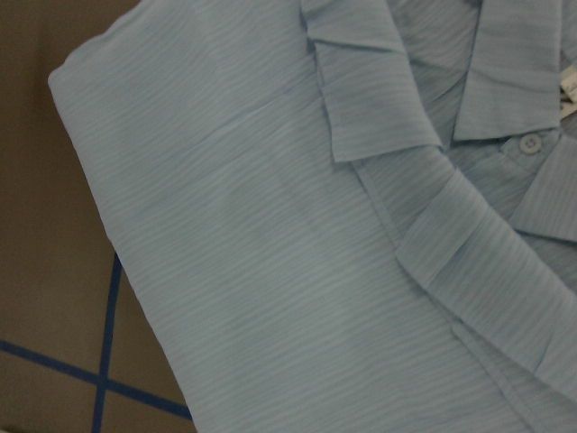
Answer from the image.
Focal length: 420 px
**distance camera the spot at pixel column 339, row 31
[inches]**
It's 11.9 in away.

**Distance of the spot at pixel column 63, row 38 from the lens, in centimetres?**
The camera is 38.7 cm from the spot at pixel column 63, row 38.

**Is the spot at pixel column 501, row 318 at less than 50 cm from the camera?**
Yes.

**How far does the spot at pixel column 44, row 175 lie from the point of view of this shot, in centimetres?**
Approximately 39.3 cm.

